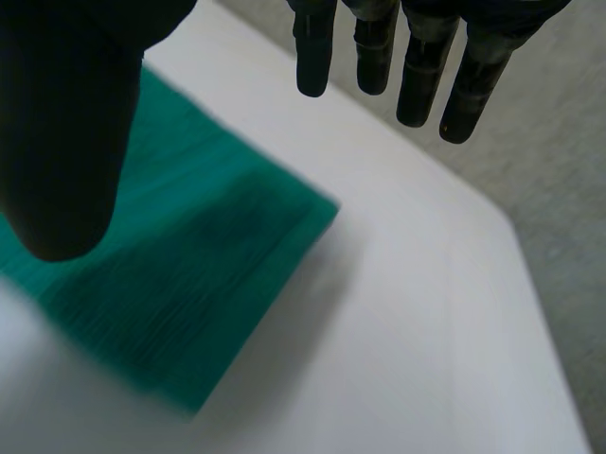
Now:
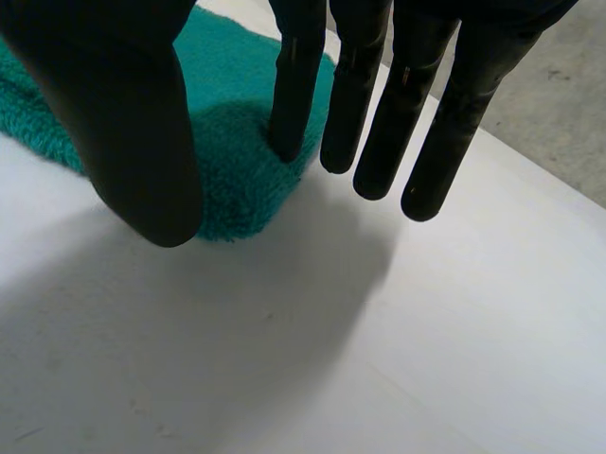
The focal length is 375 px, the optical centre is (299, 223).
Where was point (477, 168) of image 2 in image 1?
[334, 154]
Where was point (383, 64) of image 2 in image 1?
[280, 49]
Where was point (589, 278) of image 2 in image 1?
[398, 256]
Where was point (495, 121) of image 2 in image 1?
[385, 109]
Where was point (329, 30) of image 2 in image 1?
[227, 12]
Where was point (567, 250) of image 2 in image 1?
[392, 230]
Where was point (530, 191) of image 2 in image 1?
[390, 176]
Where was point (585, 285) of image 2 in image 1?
[387, 262]
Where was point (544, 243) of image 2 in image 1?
[365, 224]
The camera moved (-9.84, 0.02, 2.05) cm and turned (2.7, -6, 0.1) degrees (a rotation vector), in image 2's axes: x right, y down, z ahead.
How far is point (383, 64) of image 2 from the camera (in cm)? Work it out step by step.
Match in image 1: (280, 49)
Lens distortion: small
With the camera's turn undone = (280, 49) rotated by (-2.7, 6, -0.1) degrees = (319, 70)
Shift in x = 319 - 383 = -64 px
Pixels from centre = 319 - 299 = 20 px
Depth = (focal length * move right - pixels from centre * move ahead) / shift = (375 * (-9.84) - 20 * 2.05) / (-64) = (-3690 - 41) / (-64) = -3731 / (-64) = 58.3 cm
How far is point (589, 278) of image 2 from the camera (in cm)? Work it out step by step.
Match in image 1: (398, 256)
Lens distortion: small
With the camera's turn undone = (398, 256) rotated by (-2.7, 6, -0.1) degrees = (442, 275)
Shift in x = 442 - 589 = -147 px
Pixels from centre = 442 - 299 = 143 px
Depth = (focal length * move right - pixels from centre * move ahead) / shift = (375 * (-9.84) - 143 * 2.05) / (-147) = (-3690 - 293.15) / (-147) = -3983.15 / (-147) = 27.1 cm
